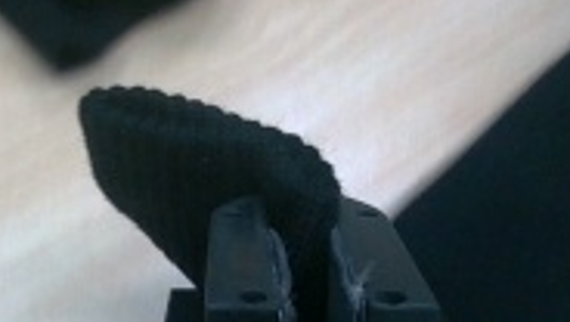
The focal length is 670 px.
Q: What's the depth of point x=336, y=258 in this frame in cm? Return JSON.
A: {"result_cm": 9.0}
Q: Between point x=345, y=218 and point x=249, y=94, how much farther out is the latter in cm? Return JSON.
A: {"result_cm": 11.8}
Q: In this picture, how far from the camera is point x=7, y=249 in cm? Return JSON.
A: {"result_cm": 16.8}
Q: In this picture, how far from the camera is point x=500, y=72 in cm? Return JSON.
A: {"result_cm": 24.3}
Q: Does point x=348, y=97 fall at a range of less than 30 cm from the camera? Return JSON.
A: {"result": true}
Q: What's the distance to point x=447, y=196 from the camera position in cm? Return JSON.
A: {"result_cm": 19.8}
